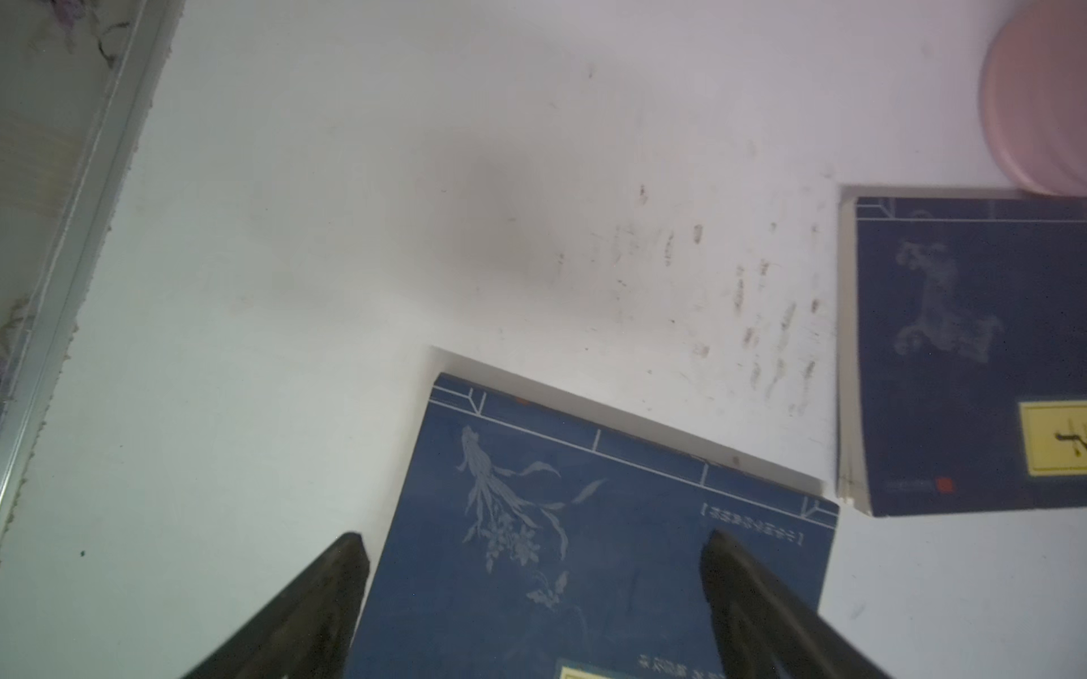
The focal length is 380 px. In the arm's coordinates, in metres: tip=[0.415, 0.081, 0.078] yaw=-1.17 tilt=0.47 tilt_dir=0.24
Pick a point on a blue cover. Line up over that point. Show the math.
Blue cover: at (971, 272)
Where the gripper would land: (526, 468)
Gap right in the picture ~ 0.203 m
Gap up in the picture ~ 0.075 m
Picture right, in the arm's axes = (cos(yaw), sin(yaw)) = (cos(-1.17), sin(-1.17)) = (0.390, -0.921)
Picture up, in the arm's axes = (-sin(yaw), cos(yaw)) = (0.921, 0.390)
Move = gap right * picture right + gap up * picture up = 0.203 * (0.390, -0.921) + 0.075 * (0.921, 0.390) = (0.148, -0.158) m
New position = tip + move = (0.415, 0.081) + (0.148, -0.158) = (0.563, -0.077) m
Length of the move = sqrt(0.148**2 + (-0.158)**2) = 0.216 m
Already lined up (within 0.02 m)? 0.216 >= 0.02, so no
